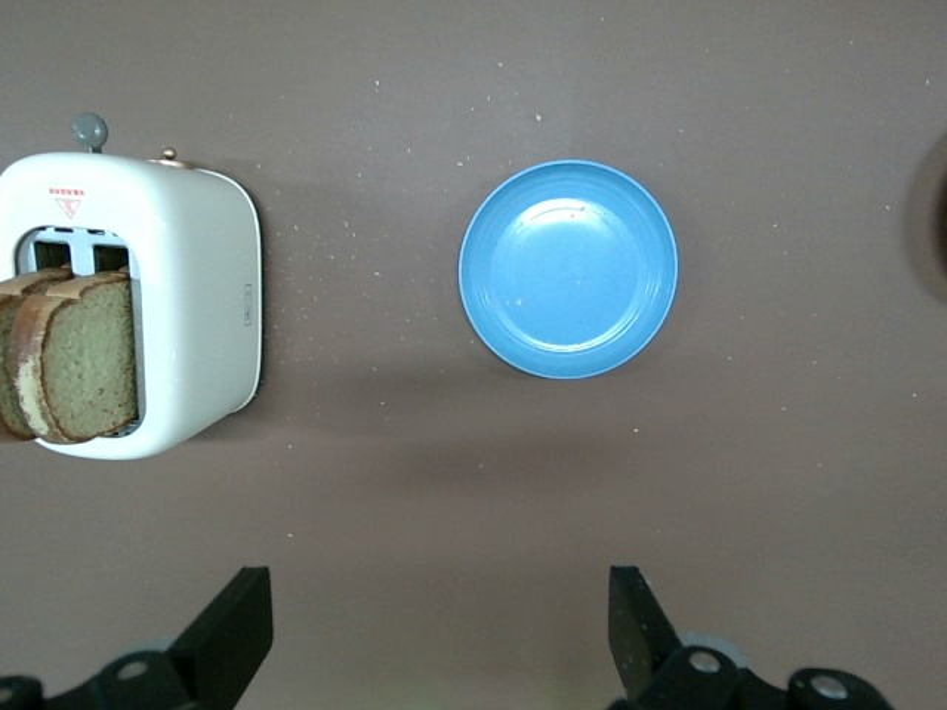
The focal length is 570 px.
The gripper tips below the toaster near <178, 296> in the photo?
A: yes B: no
A
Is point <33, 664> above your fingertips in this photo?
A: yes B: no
B
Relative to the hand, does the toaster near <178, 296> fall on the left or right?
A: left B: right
A
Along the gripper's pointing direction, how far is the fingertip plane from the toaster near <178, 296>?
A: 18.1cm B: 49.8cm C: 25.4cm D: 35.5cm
C
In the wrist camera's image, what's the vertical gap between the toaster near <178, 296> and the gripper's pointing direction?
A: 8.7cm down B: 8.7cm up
B
